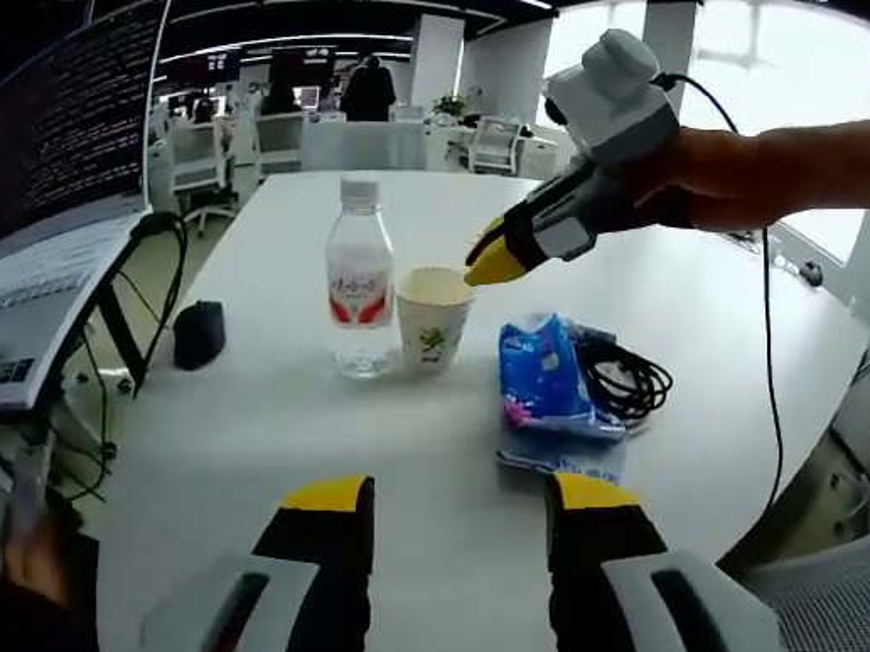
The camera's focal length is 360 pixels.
With respect to the paper cup, the black mouse is positioned to the left in the frame.
The side of the image the blue packet must move toward to reach the black mouse is the left.
